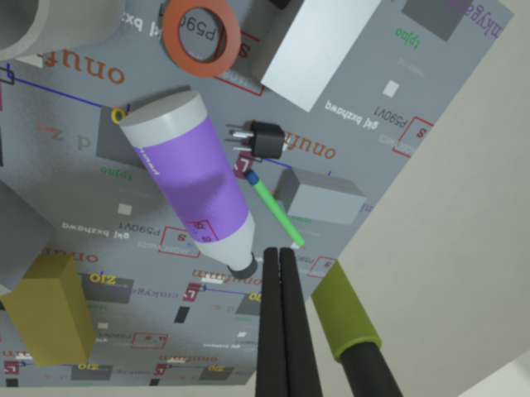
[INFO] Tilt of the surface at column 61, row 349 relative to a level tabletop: 0°
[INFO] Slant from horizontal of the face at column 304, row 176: 90°
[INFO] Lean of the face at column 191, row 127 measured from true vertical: 50°
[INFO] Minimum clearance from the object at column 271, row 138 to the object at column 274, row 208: 0.8 in
